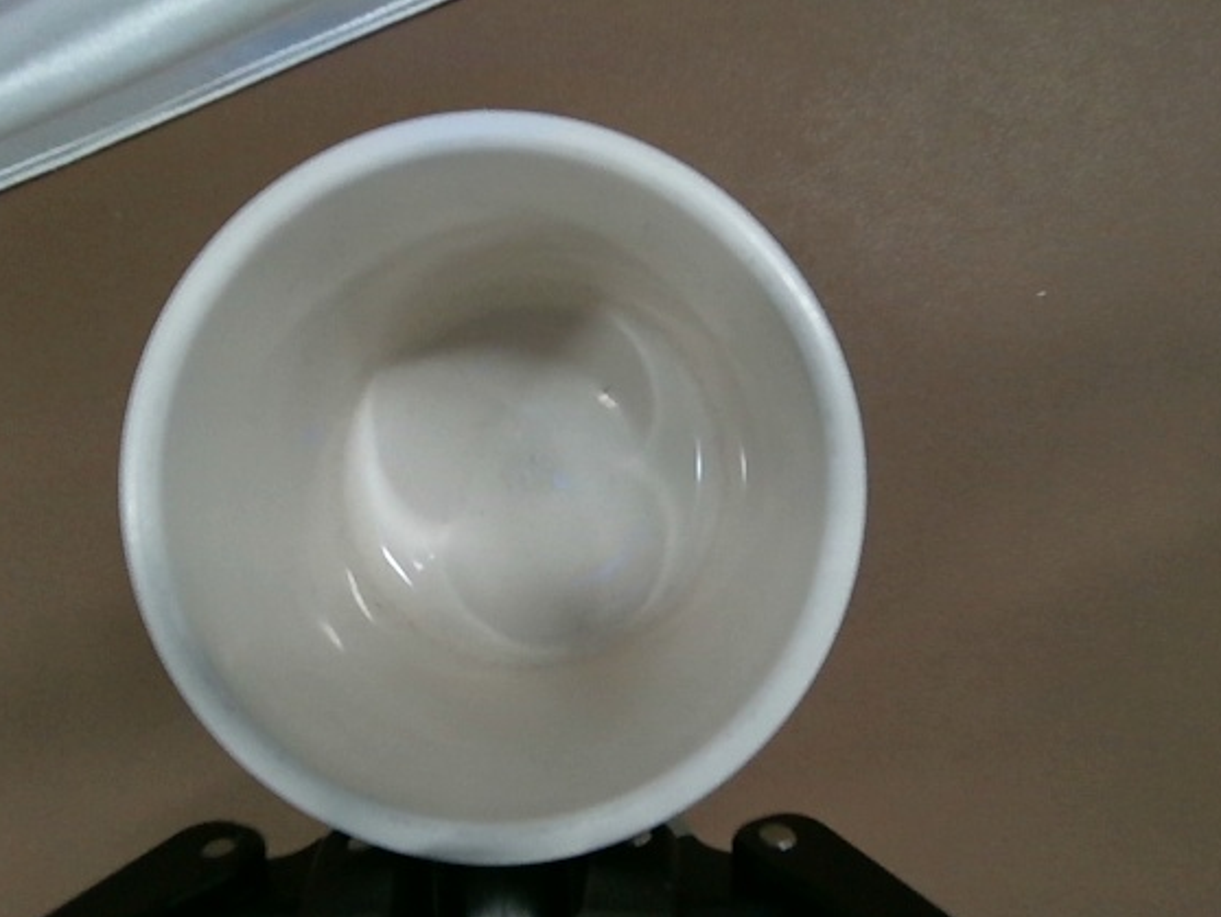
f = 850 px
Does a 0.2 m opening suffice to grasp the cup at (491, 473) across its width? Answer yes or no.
Yes.
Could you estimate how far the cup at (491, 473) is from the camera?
0.176 m.
